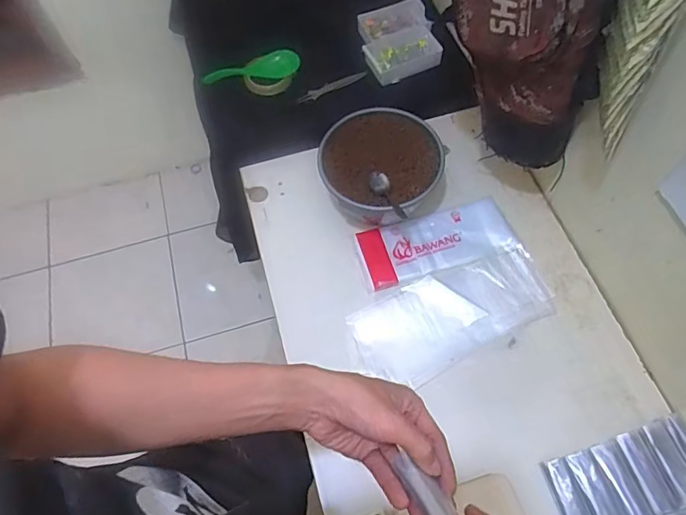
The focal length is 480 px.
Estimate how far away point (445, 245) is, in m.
0.80
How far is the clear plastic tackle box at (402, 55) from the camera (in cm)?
97.7
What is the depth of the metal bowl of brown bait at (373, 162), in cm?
81.0
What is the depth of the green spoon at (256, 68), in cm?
98.3
